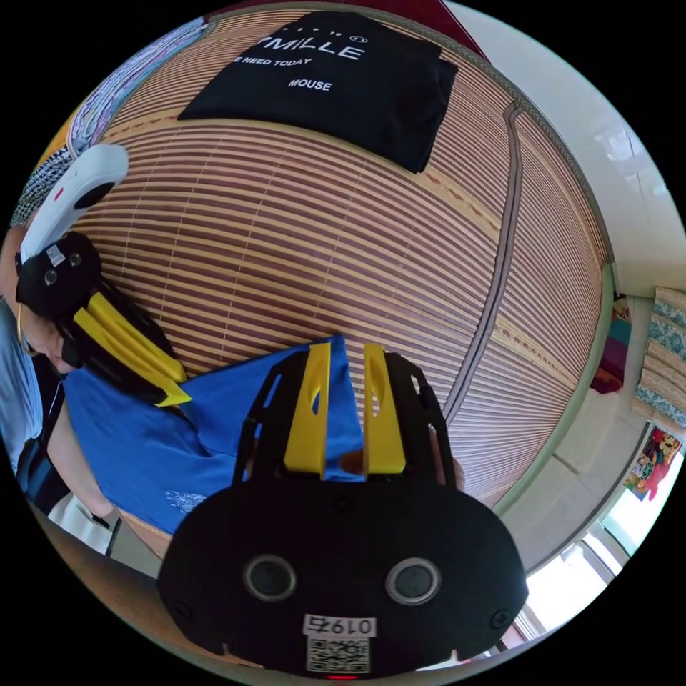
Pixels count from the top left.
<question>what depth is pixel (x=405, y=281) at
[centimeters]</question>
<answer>Approx. 27.0cm.</answer>
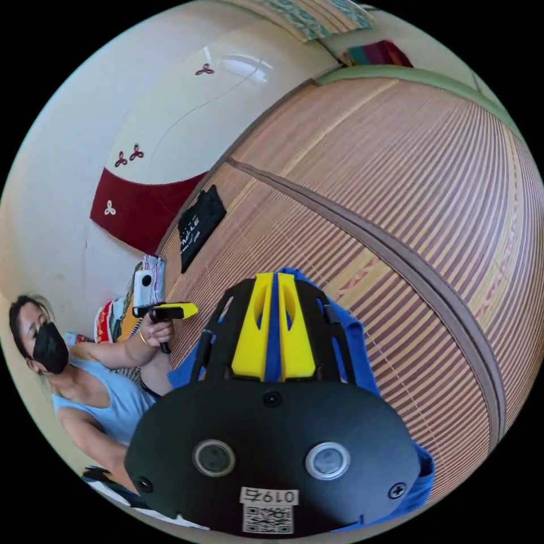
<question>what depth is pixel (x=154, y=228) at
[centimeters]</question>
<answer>Approx. 116.2cm.</answer>
